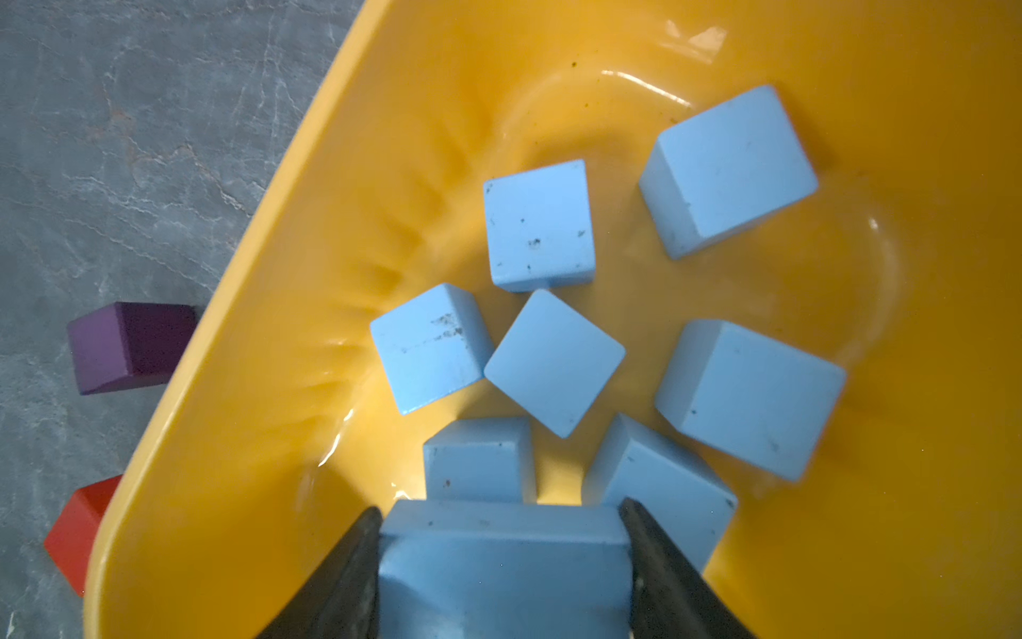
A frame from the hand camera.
### If the image were rotated 90 degrees clockwise, would the light-blue block seen at column 729, row 169 be above or below the blue block seen at column 555, row 360?
below

### With only leftward moves allowed in the camera's view, which of the light-blue block seen at column 729, row 169 or the blue block seen at column 555, row 360 should be moved to close the gap between them?
the light-blue block

